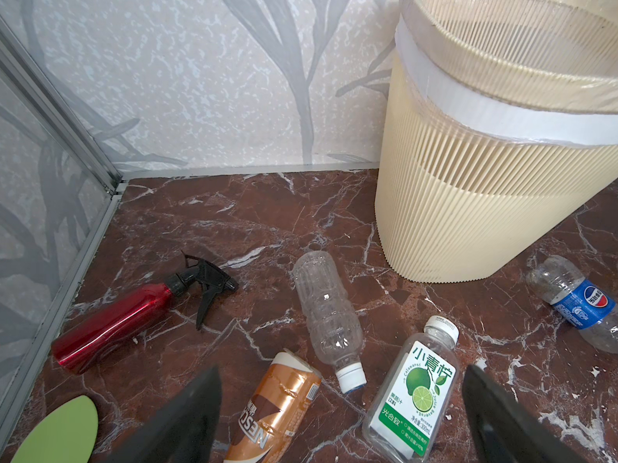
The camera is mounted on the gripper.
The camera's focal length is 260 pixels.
<question>When the lime-label bottle at <414, 388> and the blue-label bottle at <583, 307> are slid together sideways, which edge of the lime-label bottle at <414, 388> makes contact, left or right?</question>
<answer>Right</answer>
<question>Relative to the gripper in the camera image, which side does the blue-label bottle at <583, 307> leave unoccupied, left or right?</question>
<answer>Left</answer>
<question>If a vertical line swept across the image from right to left, which would it hit last: the lime-label bottle at <414, 388> or the brown coffee bottle at <281, 407>?</question>
<answer>The brown coffee bottle</answer>
